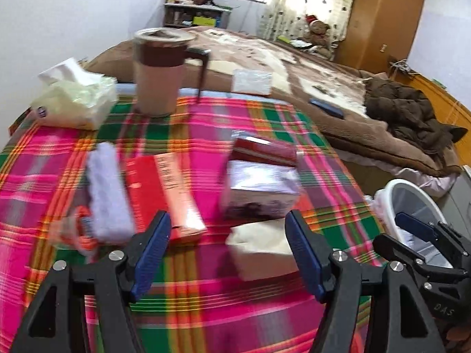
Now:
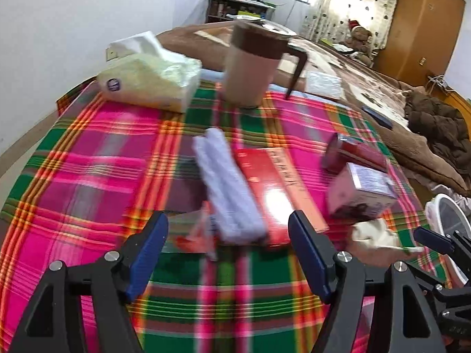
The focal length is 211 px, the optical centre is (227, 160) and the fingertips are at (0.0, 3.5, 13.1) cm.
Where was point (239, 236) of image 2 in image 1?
[108, 236]
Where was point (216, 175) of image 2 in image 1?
[98, 184]
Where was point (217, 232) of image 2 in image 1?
[92, 233]
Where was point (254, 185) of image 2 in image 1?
[134, 190]
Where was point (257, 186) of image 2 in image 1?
[137, 192]
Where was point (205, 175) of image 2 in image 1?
[90, 185]
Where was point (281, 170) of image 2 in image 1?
[164, 174]
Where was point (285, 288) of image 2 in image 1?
[157, 288]
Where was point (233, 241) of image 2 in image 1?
[103, 241]
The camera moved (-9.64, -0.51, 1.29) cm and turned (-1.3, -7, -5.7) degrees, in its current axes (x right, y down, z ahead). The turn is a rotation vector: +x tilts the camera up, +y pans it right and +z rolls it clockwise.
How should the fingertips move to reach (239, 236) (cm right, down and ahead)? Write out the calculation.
Same point in image 1: (108, 236)
Lens distortion: too large to triangulate
Estimated depth: about 14.9 cm
Right of the camera: about 0.9 cm
Down from the camera: about 5.6 cm
Offset = (right, down, depth) - fingertips = (0.9, 5.6, 14.9) - (0.0, 3.5, 13.1) = (0.9, 2.1, 1.8) cm
Between the fingers? no
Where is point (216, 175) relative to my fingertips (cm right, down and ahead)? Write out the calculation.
Same point in image 1: (98, 184)
Lens distortion: too large to triangulate
Estimated depth: about 18.1 cm
Right of the camera = (x - centre x) * depth / focal length = (216 - 227) * 18.1 / 211 = -0.9 cm
Down from the camera = (y - centre y) * depth / focal length = (175 - 160) * 18.1 / 211 = 1.3 cm
Offset = (right, down, depth) - fingertips = (-0.9, 1.3, 18.1) - (0.0, 3.5, 13.1) = (-0.9, -2.2, 5.0) cm
Between the fingers? no
